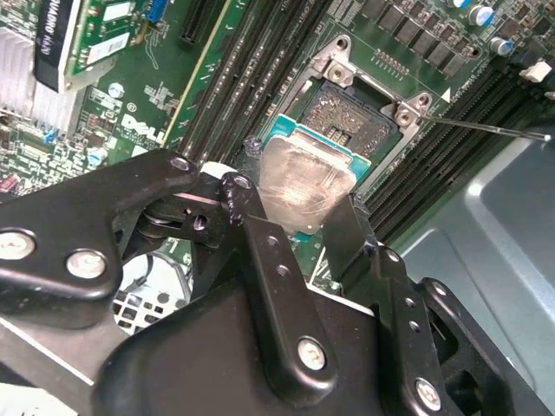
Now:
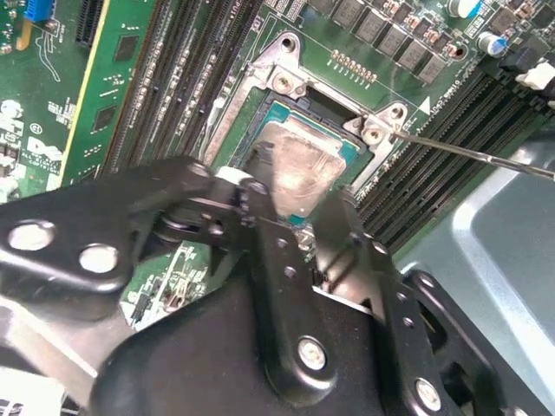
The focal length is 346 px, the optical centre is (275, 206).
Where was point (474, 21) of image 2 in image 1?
[488, 28]
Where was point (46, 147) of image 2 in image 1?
[137, 123]
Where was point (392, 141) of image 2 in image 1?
[418, 124]
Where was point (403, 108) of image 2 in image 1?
[429, 97]
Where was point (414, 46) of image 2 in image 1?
[440, 47]
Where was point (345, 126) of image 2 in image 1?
[382, 110]
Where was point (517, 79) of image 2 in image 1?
[520, 74]
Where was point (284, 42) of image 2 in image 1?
[339, 42]
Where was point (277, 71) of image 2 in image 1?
[333, 64]
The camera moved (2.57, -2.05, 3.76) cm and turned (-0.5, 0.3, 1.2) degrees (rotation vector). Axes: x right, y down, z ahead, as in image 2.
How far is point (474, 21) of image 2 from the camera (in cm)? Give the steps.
In image 1: (488, 28)
Lens distortion: small
Without the rotation = (488, 28) rotated by (0.5, -0.3, -1.2) degrees = (483, 20)
Parallax in x = 483 − 474 = 9 px, too small to triangulate
Estimated depth ≈ 13.0 cm
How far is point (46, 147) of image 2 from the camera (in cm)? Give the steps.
In image 1: (137, 123)
Lens distortion: small
Without the rotation = (137, 123) rotated by (0.5, -0.3, -1.2) degrees = (133, 123)
Parallax in x = 133 − 46 = 87 px
Pixels from centre = 133 − 275 = -142 px
Depth = (focal length × move right − pixels from centre × move ahead) ÷ parallax = (346 × 2.57 − (-142) × 3.76) ÷ 87 = (889.22 − (-533.92)) ÷ 87 = 1423.14 ÷ 87 = 16.4 cm
